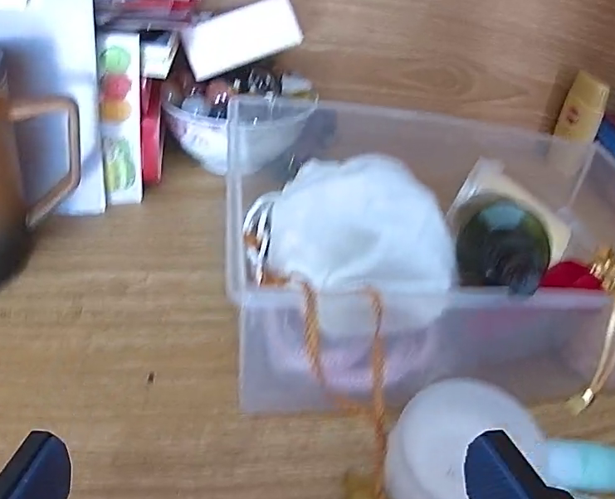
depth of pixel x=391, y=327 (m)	0.17
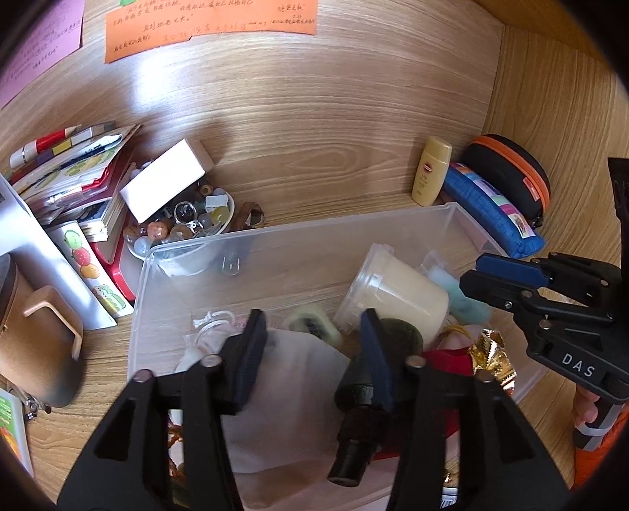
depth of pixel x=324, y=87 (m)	0.21
